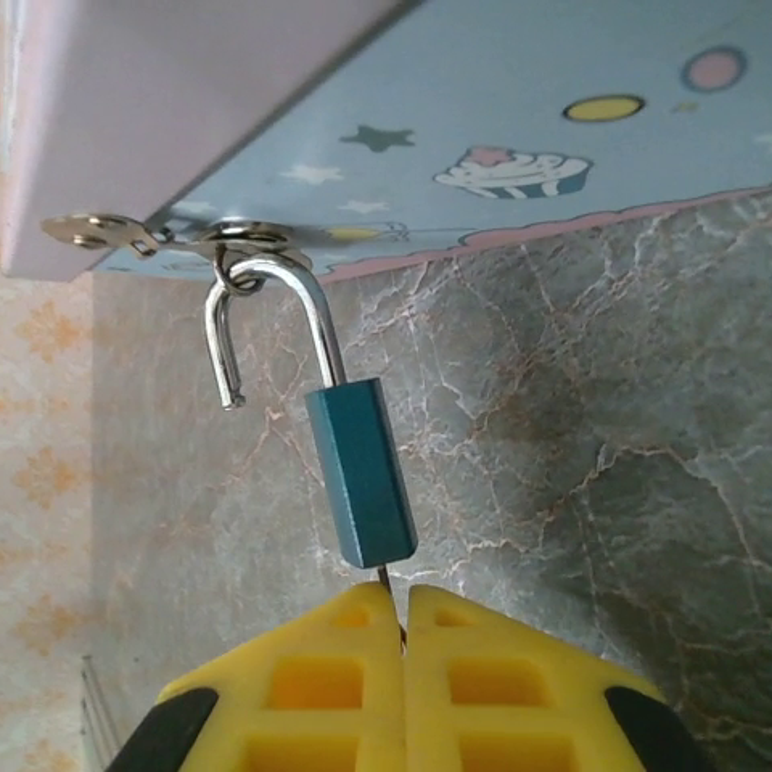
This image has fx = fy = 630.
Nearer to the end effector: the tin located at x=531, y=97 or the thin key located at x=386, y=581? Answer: thin key
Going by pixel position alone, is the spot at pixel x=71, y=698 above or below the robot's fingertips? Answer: below
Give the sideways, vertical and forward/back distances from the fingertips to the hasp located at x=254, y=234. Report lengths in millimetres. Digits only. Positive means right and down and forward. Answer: [-24, -51, 27]
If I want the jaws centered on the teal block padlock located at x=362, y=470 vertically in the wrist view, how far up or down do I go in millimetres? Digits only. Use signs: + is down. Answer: -25
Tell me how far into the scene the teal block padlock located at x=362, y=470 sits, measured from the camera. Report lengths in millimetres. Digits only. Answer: 84
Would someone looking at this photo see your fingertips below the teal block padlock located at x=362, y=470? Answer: yes
